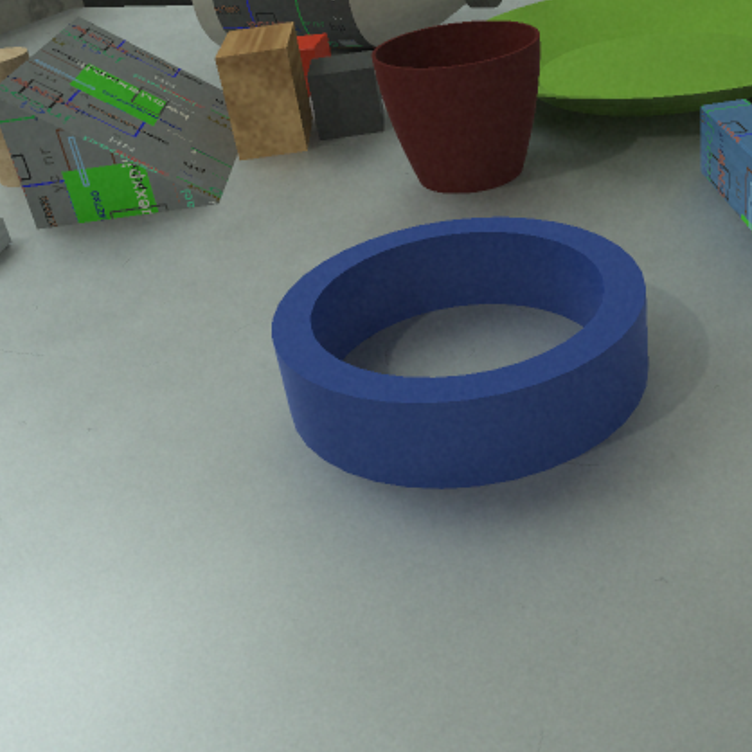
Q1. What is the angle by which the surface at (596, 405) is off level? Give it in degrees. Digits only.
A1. 90

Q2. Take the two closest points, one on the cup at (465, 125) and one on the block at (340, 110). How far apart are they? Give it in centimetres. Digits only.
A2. 4.4

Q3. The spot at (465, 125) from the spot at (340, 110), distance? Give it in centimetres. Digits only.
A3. 10.8

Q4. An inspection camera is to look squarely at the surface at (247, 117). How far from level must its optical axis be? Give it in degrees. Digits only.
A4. 0

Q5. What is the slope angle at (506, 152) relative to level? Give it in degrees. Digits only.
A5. 74

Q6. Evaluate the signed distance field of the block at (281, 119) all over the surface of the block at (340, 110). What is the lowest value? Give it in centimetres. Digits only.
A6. 0.5

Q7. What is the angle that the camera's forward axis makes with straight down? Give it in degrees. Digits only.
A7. 58

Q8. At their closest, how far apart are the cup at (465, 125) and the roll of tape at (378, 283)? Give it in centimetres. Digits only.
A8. 6.9

